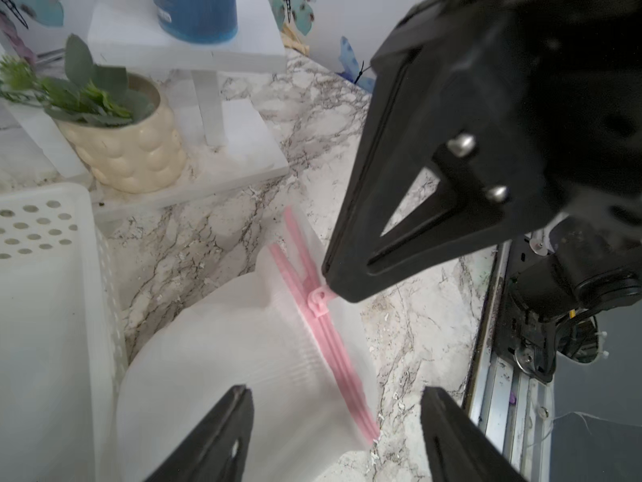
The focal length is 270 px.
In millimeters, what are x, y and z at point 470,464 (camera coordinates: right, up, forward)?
(35, -49, 60)

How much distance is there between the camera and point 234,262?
315mm

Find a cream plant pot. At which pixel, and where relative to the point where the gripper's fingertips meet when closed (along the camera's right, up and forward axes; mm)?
[131,155], offset (-191, 131, 183)

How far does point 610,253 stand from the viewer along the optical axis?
0.24m

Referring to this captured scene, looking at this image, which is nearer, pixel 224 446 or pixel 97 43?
pixel 224 446

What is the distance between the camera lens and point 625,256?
0.761 ft

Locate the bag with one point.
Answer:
(238, 354)

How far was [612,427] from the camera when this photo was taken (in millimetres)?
284

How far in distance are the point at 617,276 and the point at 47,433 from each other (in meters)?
0.50

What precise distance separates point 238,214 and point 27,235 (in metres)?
0.18

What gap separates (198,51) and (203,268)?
0.630ft

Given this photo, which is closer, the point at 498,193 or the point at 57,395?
the point at 498,193

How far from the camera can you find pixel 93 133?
0.25 meters

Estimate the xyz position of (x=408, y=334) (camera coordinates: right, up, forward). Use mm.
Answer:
(102, -101, 304)

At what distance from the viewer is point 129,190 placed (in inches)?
12.26

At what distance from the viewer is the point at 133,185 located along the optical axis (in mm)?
304

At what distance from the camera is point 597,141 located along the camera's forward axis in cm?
5.8

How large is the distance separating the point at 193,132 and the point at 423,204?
14.59 inches

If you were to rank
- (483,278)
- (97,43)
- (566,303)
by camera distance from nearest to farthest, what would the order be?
(97,43)
(566,303)
(483,278)
